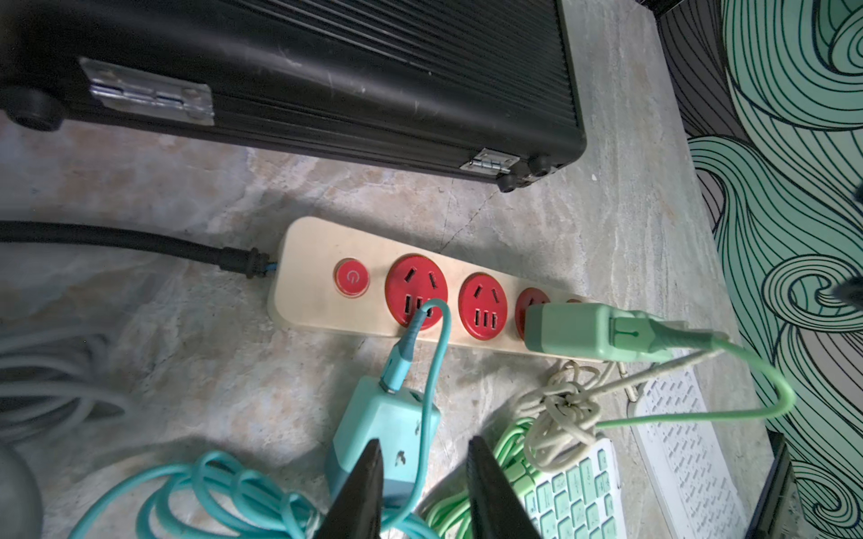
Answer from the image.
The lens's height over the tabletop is 7 inches.
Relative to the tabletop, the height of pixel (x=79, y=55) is 2 inches.
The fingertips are 3 inches off the tabletop.
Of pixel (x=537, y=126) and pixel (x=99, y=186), pixel (x=99, y=186) is lower.
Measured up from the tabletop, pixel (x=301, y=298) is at 1 inch.
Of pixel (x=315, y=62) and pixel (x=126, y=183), pixel (x=126, y=183) is lower.
